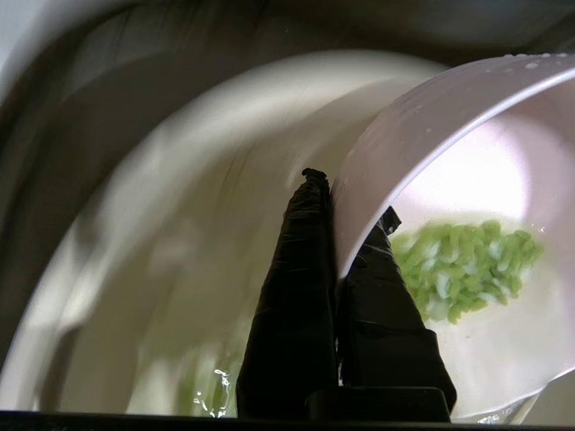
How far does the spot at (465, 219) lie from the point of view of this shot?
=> 17.0cm
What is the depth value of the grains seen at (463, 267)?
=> 17.0cm
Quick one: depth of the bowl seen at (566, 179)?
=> 15.7cm
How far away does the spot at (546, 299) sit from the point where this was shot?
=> 16.9cm
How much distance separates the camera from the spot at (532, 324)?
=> 16.8cm
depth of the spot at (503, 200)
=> 16.8cm
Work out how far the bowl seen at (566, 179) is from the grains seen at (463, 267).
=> 5.4cm
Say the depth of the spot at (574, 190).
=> 15.7cm
